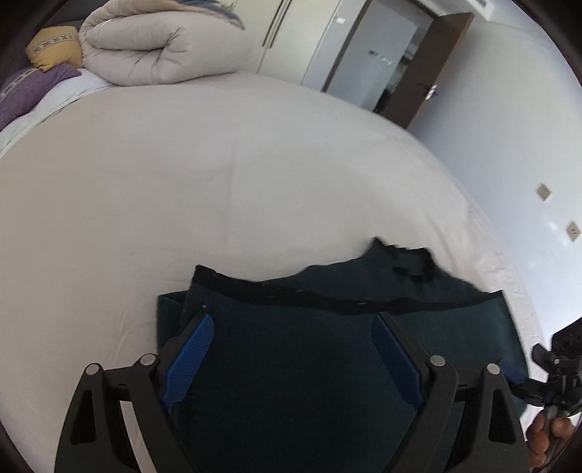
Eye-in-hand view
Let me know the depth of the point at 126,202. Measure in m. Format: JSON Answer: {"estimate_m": 0.162}
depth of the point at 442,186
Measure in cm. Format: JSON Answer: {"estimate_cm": 55.0}
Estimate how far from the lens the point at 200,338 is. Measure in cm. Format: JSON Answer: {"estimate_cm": 9.3}
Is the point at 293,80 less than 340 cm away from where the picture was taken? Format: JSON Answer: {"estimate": true}
